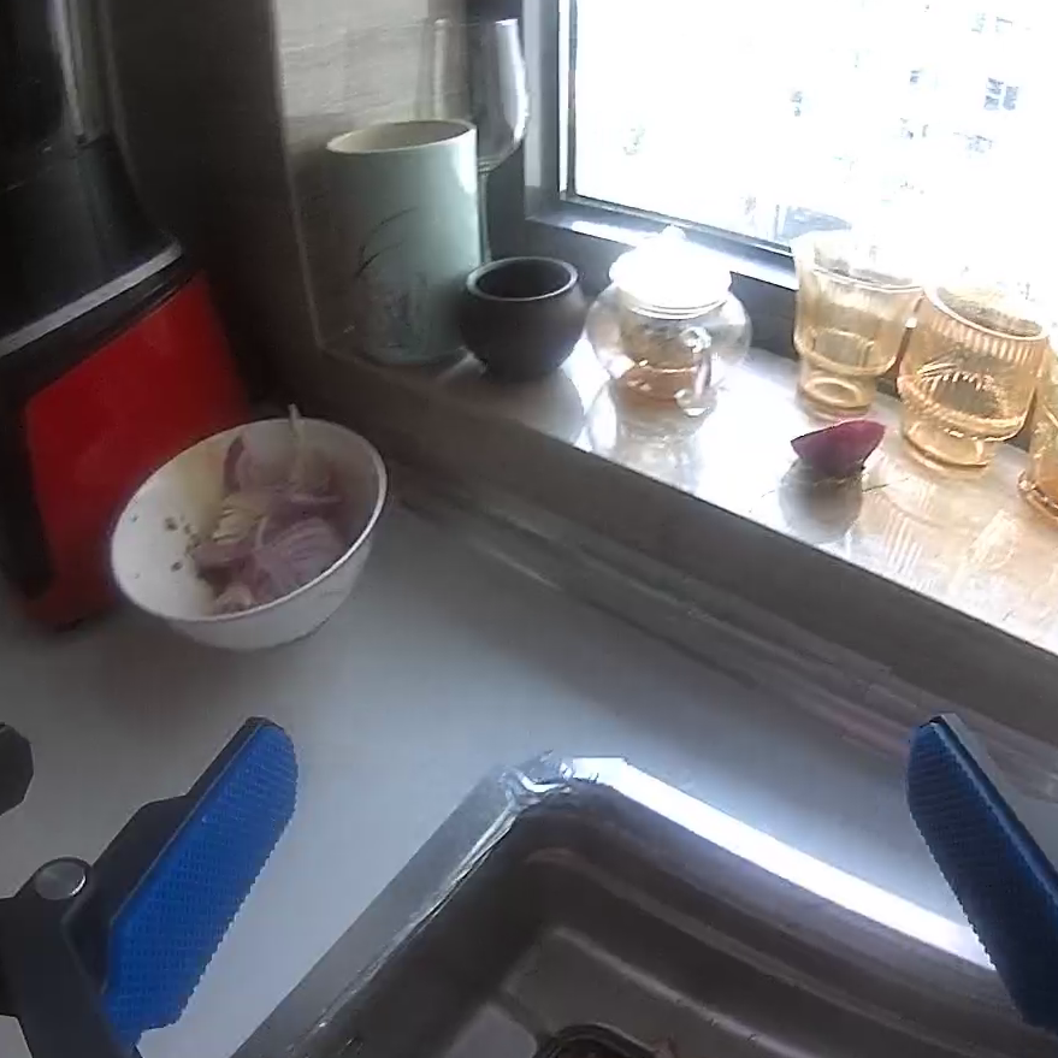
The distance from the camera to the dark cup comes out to 383 millimeters.
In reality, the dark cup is 69 millimeters wide.
